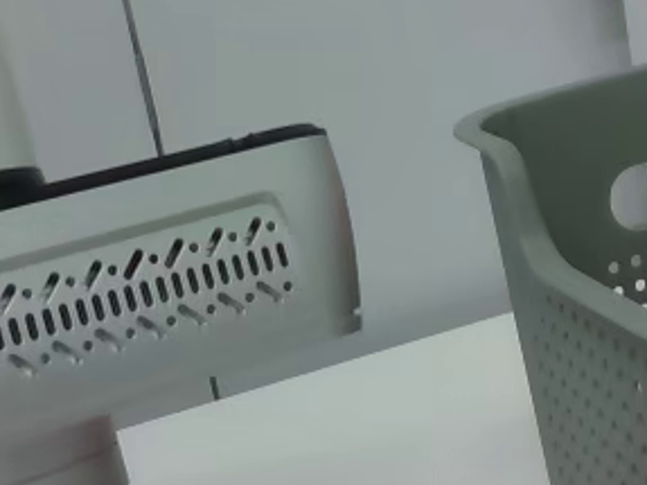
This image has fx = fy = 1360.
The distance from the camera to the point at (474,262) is 35 in.
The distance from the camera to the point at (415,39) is 33 in.
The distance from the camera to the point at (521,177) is 18 in.
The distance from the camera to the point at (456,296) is 35 in.
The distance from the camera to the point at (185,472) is 29 in.
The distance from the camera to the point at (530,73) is 34 in.
